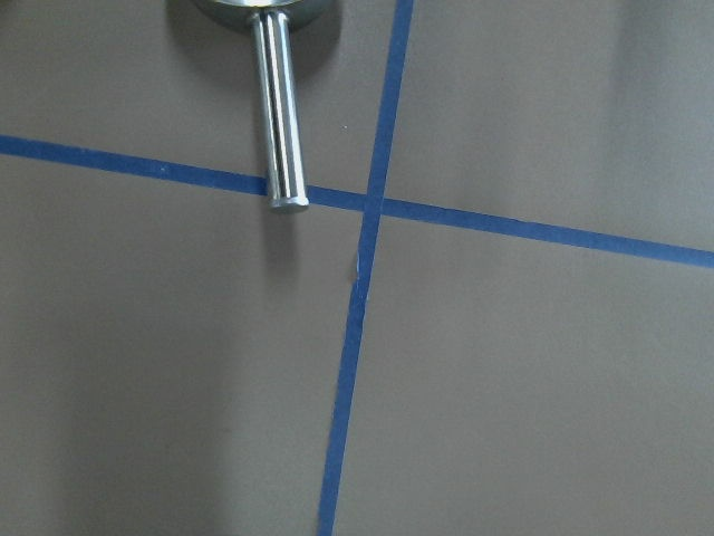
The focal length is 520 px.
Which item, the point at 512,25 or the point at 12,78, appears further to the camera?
the point at 512,25

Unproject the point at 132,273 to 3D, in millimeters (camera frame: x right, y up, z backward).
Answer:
(-123, -4, -281)

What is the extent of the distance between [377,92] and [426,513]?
9.58 inches

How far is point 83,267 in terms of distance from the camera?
0.912 feet

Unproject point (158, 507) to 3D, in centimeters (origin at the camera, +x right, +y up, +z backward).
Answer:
(-10.9, -13.2, -28.3)

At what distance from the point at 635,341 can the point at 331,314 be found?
18.4cm

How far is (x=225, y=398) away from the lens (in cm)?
28.6

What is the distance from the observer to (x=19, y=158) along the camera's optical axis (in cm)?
27.4

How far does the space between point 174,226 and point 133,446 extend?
12.2 centimetres

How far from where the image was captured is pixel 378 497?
0.968 ft

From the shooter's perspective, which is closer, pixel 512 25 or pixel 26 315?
pixel 26 315

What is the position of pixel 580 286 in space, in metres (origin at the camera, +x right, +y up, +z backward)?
(0.132, -0.012, -0.307)

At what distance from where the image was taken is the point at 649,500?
31.2 cm

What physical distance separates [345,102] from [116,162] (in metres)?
0.129

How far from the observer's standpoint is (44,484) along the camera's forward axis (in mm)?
276

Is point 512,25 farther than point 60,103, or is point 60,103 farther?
point 512,25

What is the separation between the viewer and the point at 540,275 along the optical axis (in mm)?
304

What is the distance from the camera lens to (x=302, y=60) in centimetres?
28.9

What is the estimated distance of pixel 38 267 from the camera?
0.276 metres

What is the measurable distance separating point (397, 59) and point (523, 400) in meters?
0.211

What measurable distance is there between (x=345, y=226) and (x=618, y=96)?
182 mm
